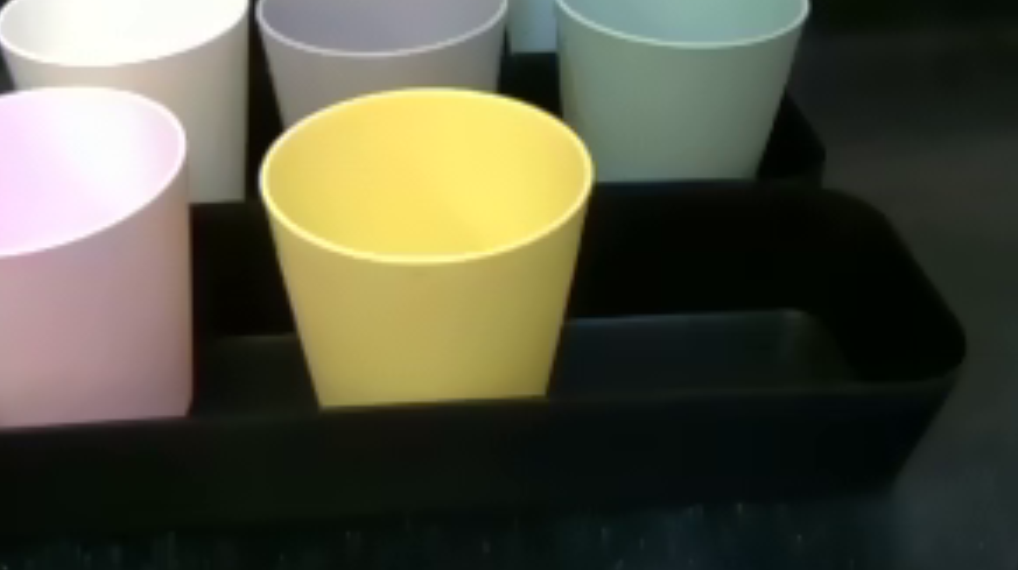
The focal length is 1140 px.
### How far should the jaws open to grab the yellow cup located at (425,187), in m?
0.065 m

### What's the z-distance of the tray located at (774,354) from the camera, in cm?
Somewhere near 33.6 cm.

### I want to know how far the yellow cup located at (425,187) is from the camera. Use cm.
Roughly 29.3 cm from the viewpoint.

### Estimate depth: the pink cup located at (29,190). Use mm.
Its depth is about 300 mm.

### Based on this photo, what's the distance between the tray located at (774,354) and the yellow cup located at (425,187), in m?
Straight line: 0.123 m.

